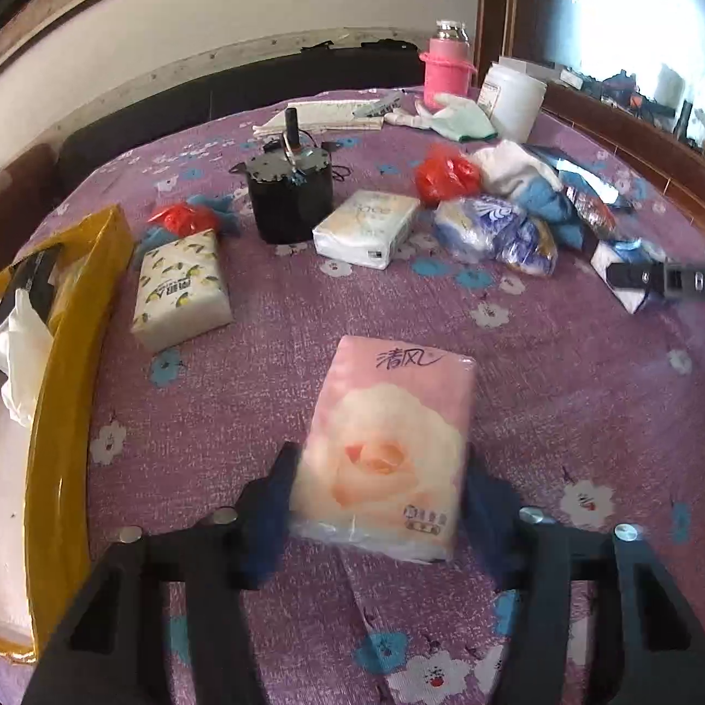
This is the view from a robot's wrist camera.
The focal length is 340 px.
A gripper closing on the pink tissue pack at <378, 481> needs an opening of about 5.0 centimeters.
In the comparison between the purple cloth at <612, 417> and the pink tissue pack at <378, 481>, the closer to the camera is the pink tissue pack.
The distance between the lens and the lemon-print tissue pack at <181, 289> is 14.9 centimeters.
